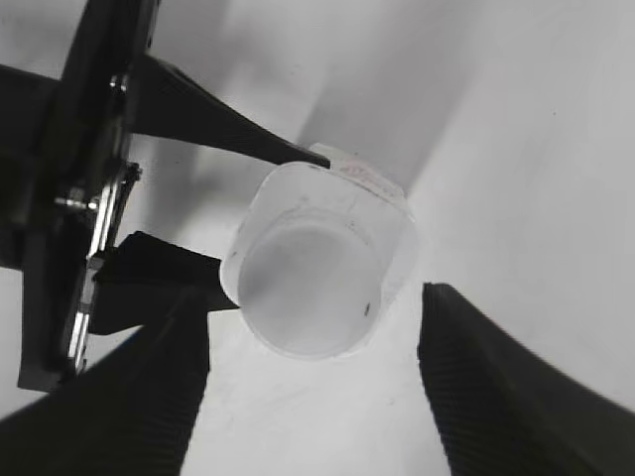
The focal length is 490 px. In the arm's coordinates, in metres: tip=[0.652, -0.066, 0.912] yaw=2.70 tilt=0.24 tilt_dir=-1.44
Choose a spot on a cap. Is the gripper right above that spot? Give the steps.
Cap: at (307, 287)
Spot straight below the gripper: (319, 305)
Error right in the image ≈ -0.003 m
Error up in the image ≈ 0.004 m
Image right, in the arm's axes = (cos(yaw), sin(yaw)) = (cos(2.70), sin(2.70)) = (-0.904, 0.427)
Image up, in the arm's axes = (-sin(yaw), cos(yaw)) = (-0.427, -0.904)
Move = error right × image right + error up × image up = -0.003 × (-0.904, 0.427) + 0.004 × (-0.427, -0.904) = (0.001, -0.005) m
Target = tip + move = (0.652, -0.066) + (0.001, -0.005) = (0.653, -0.071) m
Distance to move = √(0.001² + (-0.005)²) = 0.005 m
Lined up (within 0.02 m)? 0.005 < 0.02, so yes
